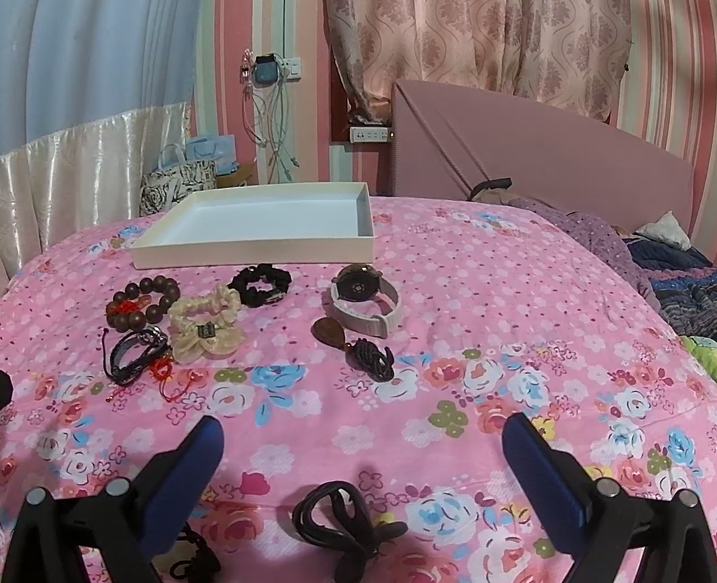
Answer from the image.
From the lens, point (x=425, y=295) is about 34.4 cm away.
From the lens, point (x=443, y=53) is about 105.3 cm away.
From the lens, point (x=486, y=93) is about 110.6 cm away.
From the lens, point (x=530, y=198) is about 126.0 cm away.
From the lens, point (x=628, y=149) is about 120.1 cm away.
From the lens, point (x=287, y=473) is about 17.8 cm away.
